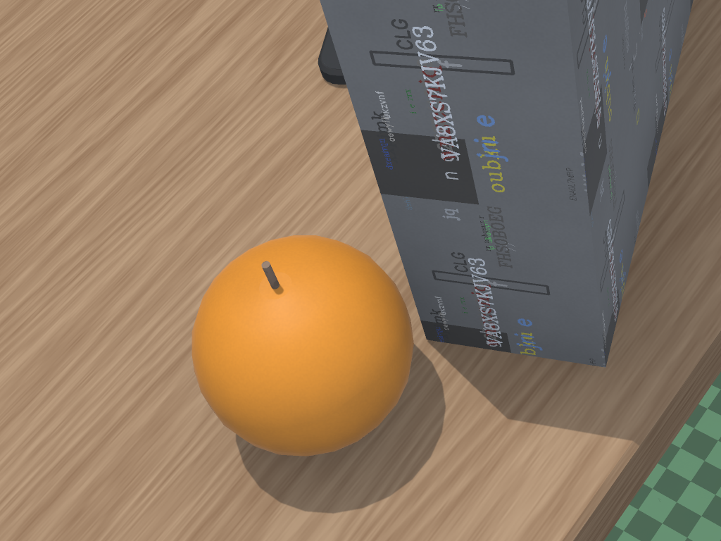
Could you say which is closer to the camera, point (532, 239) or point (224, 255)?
point (532, 239)

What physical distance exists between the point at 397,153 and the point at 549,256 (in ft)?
0.176

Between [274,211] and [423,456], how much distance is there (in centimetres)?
12.1

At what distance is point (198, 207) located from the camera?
45.7 centimetres

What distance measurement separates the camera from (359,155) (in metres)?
0.455

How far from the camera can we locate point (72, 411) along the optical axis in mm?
412

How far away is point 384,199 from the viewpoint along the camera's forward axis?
34.0cm

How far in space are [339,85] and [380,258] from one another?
9.2 cm

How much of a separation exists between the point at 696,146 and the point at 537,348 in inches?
4.03

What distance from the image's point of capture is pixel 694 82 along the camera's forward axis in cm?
44.1

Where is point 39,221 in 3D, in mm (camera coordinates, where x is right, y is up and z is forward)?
(-127, 19, 472)

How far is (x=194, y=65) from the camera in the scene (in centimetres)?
50.8

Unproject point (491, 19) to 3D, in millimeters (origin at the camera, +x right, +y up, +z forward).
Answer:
(30, 57, 271)

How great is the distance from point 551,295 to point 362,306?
5.7cm

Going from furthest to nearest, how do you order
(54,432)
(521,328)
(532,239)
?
1. (54,432)
2. (521,328)
3. (532,239)

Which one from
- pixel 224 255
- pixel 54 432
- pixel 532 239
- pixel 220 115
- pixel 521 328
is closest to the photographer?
pixel 532 239

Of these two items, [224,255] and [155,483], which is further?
[224,255]

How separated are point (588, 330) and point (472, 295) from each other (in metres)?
0.037

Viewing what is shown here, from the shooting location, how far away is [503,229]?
33.4cm

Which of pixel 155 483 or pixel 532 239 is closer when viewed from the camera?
pixel 532 239

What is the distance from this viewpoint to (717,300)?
38.3 cm

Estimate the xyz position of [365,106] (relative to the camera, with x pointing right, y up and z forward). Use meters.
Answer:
(0.001, 0.042, 0.310)

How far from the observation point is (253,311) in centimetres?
34.2
